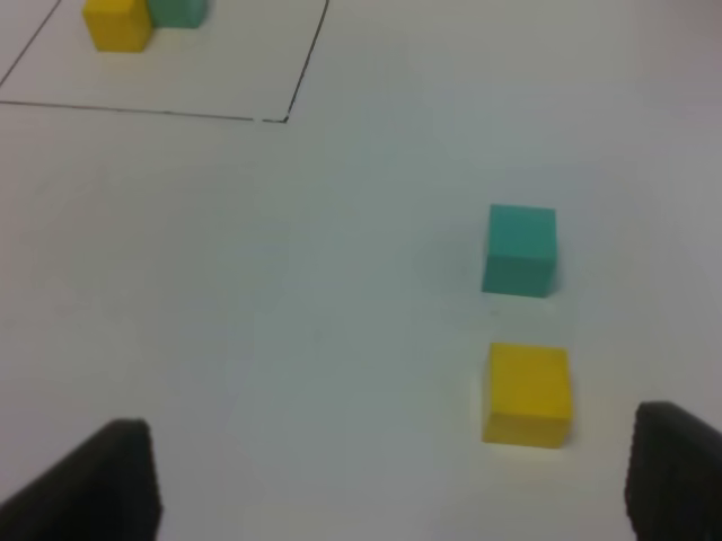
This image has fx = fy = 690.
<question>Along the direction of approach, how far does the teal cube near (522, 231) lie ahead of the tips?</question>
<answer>28.7 centimeters</answer>
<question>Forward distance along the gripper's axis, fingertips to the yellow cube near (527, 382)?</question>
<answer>19.9 centimeters</answer>
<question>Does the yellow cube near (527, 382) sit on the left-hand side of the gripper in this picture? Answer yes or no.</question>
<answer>No</answer>
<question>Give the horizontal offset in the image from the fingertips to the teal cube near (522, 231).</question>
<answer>10.2 centimeters to the right</answer>
